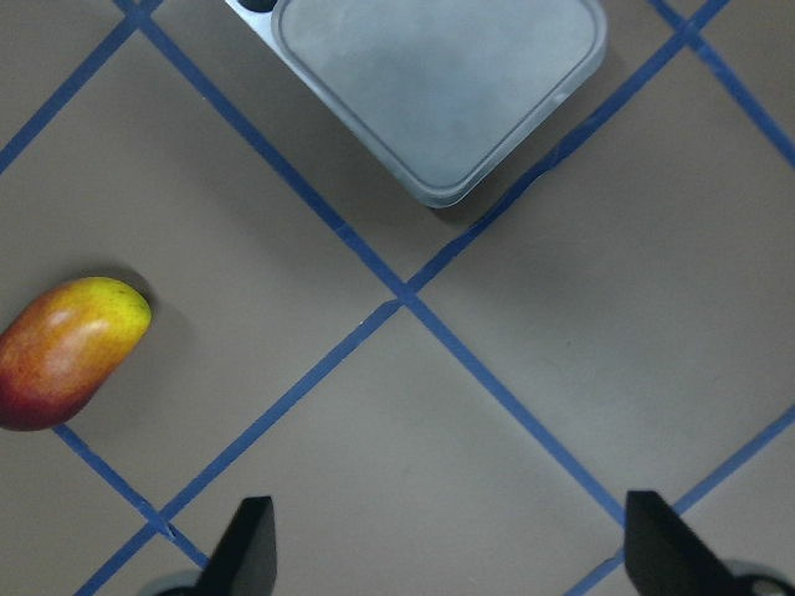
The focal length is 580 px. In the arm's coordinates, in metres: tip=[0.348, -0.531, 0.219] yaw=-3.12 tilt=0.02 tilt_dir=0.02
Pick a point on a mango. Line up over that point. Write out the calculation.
Mango: at (68, 353)
Where the gripper would land: (428, 348)
Error right in the image: about -0.209 m
Error up in the image: about 0.013 m
Image right, in the arm's axes = (cos(yaw), sin(yaw)) = (cos(-3.12), sin(-3.12)) = (-1.000, -0.022)
Image up, in the arm's axes = (-sin(yaw), cos(yaw)) = (0.022, -1.000)
Move = error right * image right + error up * image up = -0.209 * (-1.000, -0.022) + 0.013 * (0.022, -1.000) = (0.209, -0.008) m
Target = tip + move = (0.348, -0.531) + (0.209, -0.008) = (0.557, -0.539) m
Length of the move = sqrt(0.209^2 + (-0.008)^2) = 0.209 m
Lined up before moving (within 0.02 m)? 0.209 >= 0.02, so no
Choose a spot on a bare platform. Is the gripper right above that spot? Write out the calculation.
Bare platform: at (436, 86)
Where the gripper would land: (428, 348)
Error right in the image: about 0.006 m
Error up in the image: about 0.158 m
Image right, in the arm's axes = (cos(yaw), sin(yaw)) = (cos(-3.12), sin(-3.12)) = (-1.000, -0.022)
Image up, in the arm's axes = (-sin(yaw), cos(yaw)) = (0.022, -1.000)
Move = error right * image right + error up * image up = 0.006 * (-1.000, -0.022) + 0.158 * (0.022, -1.000) = (-0.003, -0.158) m
Target = tip + move = (0.348, -0.531) + (-0.003, -0.158) = (0.345, -0.689) m
Length of the move = sqrt((-0.003)^2 + (-0.158)^2) = 0.158 m
Lined up (within 0.02 m)? 0.158 >= 0.02, so no
